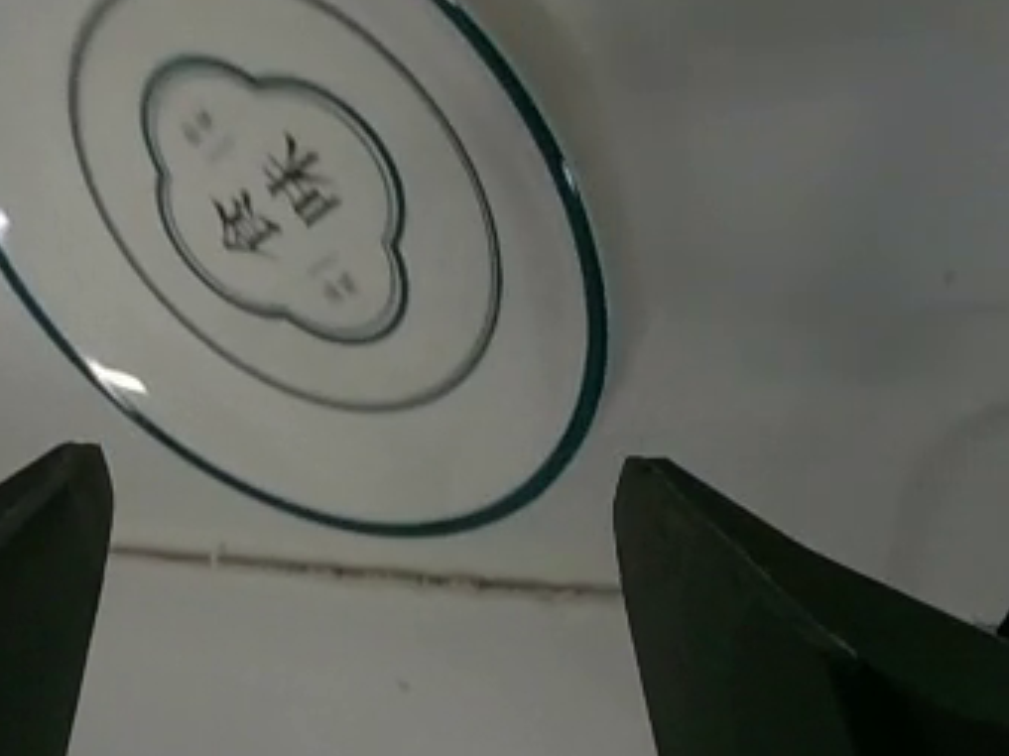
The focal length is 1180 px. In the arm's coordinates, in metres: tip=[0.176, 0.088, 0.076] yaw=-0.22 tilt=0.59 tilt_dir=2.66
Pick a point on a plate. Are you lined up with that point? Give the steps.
Plate: at (266, 180)
Where the gripper would land: (656, 121)
Offset right in the image ≈ -0.089 m
Offset up in the image ≈ -0.043 m
Image right, in the arm's axes = (cos(yaw), sin(yaw)) = (cos(-0.22), sin(-0.22)) = (0.976, -0.218)
Image up, in the arm's axes = (-sin(yaw), cos(yaw)) = (0.218, 0.976)
Move = offset right · image right + offset up · image up = -0.089 · (0.976, -0.218) + (-0.043) · (0.218, 0.976) = (-0.096, -0.023) m
New position = tip + move = (0.176, 0.088) + (-0.096, -0.023) = (0.080, 0.065) m
Distance to move = √((-0.096)² + (-0.023)²) = 0.099 m
Lined up (within 0.02 m)? 0.099 ≥ 0.02, so no
